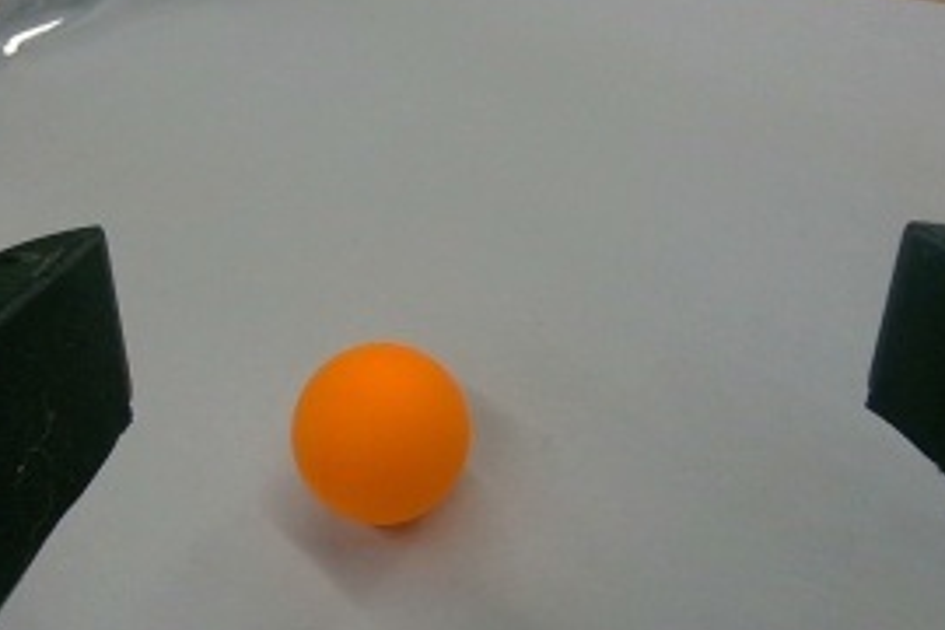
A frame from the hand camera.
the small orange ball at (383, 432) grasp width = 4 centimeters
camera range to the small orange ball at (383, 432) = 16 centimeters
